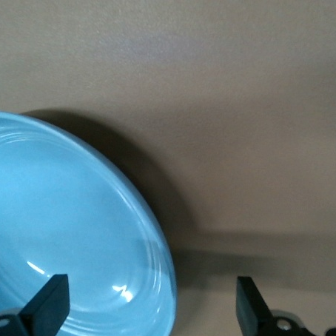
The horizontal offset in the image from the tool tip to the blue plate at <47, 221> is 0.077 metres to the left.
To face the blue plate at <47, 221> head-on, the arm should shift in its camera frame up.
The remaining forward travel before the fingers are even with the blue plate at <47, 221> is 0.039 metres.
